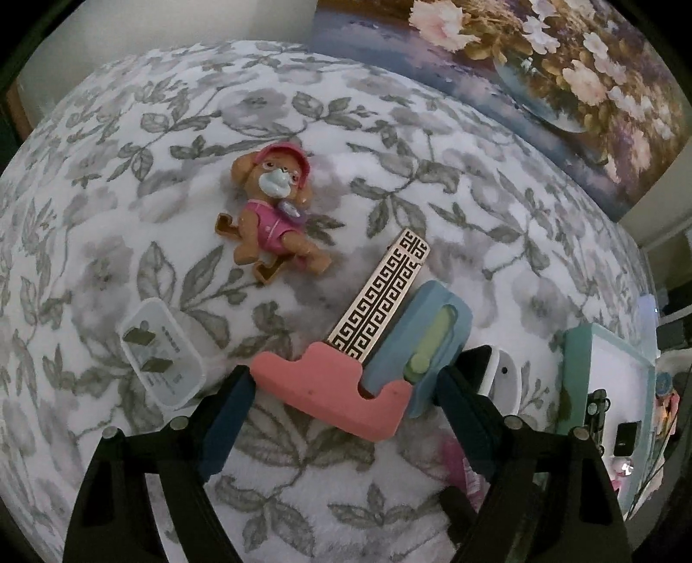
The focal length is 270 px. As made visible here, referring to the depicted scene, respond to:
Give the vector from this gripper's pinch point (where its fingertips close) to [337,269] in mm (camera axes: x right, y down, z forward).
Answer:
(-4, -50, 16)

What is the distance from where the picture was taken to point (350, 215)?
15.8 centimetres

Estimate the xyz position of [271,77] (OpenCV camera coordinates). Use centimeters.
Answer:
(-7.6, -23.0, 19.9)

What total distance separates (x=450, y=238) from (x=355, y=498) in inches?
6.70

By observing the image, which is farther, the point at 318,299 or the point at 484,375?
the point at 318,299

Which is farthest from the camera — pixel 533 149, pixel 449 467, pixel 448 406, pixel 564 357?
pixel 533 149

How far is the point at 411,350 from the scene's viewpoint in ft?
0.402

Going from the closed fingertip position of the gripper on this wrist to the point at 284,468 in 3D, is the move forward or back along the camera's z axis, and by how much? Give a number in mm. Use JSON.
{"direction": "back", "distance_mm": 22}

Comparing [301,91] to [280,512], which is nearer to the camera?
[280,512]

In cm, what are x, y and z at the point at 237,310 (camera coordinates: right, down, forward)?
(-5.5, 0.7, 12.8)

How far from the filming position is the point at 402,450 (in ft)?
0.401

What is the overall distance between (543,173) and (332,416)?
36.0cm

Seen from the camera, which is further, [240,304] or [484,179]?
[484,179]

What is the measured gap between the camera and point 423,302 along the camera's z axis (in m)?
0.134

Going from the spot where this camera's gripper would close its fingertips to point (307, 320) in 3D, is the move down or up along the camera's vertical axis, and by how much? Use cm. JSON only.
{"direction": "up", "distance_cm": 2.3}

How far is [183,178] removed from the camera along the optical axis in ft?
0.475

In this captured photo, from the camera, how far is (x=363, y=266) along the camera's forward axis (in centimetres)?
15.0

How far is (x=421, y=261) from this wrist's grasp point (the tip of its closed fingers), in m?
0.070

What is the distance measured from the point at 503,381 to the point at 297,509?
0.136 metres

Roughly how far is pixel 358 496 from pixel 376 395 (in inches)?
2.42

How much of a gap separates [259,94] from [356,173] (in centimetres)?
13.7

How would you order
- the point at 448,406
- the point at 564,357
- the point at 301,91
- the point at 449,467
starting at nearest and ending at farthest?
1. the point at 448,406
2. the point at 449,467
3. the point at 564,357
4. the point at 301,91

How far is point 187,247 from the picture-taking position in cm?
13.2

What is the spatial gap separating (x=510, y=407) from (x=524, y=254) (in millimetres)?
127

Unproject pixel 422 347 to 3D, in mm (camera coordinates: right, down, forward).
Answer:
(38, 24, 124)

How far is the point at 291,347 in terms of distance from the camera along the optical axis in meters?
0.128

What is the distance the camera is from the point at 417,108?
21.9 centimetres
